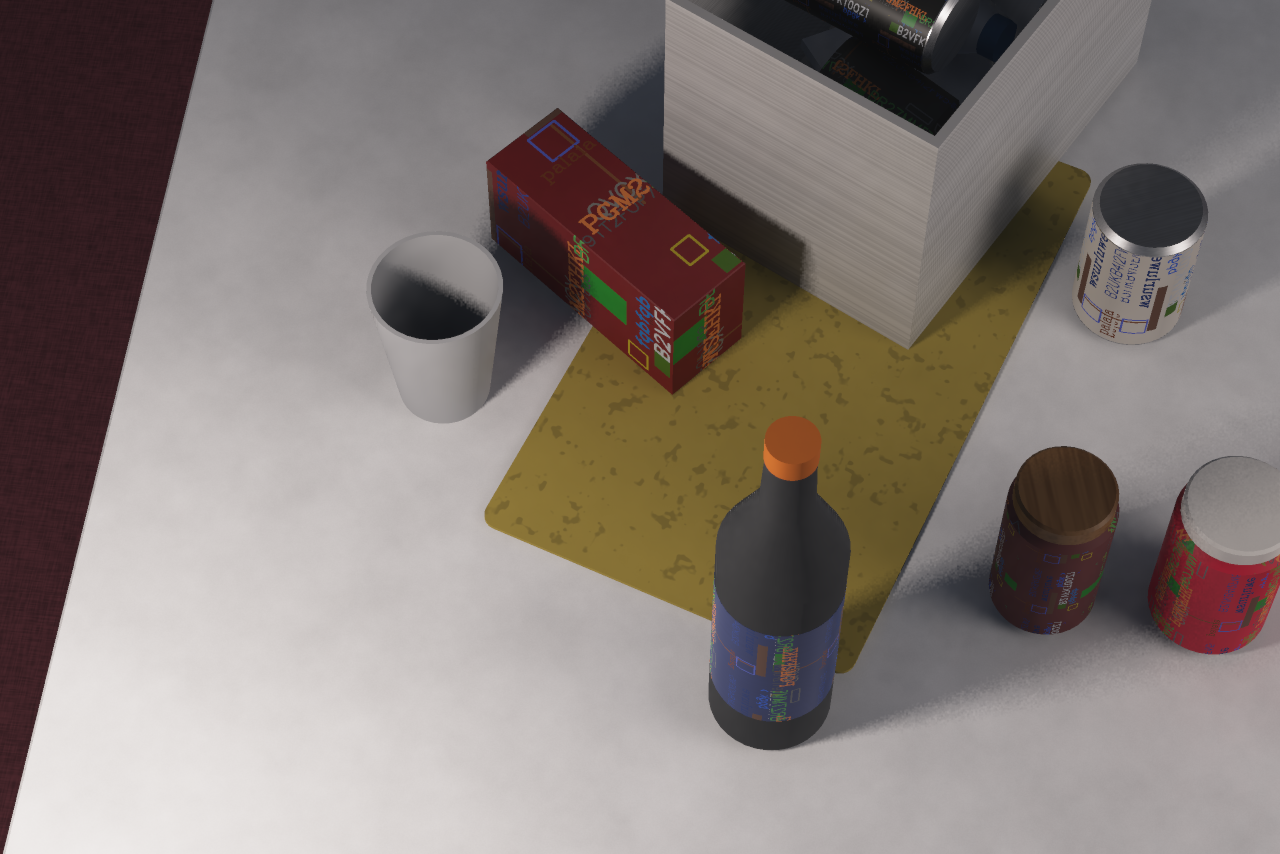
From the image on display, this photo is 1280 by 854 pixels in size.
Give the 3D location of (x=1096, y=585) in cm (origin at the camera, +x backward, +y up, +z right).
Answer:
(-176.1, -9.7, 28.1)

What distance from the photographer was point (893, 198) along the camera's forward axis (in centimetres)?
178.3

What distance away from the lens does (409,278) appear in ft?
6.03

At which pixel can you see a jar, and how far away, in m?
[1219, 557], 1.688 m

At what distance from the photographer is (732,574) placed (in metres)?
1.59

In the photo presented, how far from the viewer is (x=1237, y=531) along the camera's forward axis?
5.531 ft

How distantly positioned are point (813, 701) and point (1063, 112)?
47.1 centimetres

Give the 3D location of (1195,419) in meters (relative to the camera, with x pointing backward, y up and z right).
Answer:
(-1.878, 0.005, 0.364)

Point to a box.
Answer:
[616,250]

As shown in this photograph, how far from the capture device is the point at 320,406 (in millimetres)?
1881

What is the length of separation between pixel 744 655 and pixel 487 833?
20.1 centimetres

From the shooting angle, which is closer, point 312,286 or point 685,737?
point 685,737

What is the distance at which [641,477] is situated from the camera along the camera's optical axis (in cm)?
185.0

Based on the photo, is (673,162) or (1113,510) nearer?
(1113,510)

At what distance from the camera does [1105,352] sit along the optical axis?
1905 millimetres

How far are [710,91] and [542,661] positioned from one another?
0.38 meters

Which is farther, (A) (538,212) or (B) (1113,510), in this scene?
(A) (538,212)

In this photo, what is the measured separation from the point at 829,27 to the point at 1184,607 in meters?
0.53

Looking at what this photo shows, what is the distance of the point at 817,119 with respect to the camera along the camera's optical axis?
1.77 m
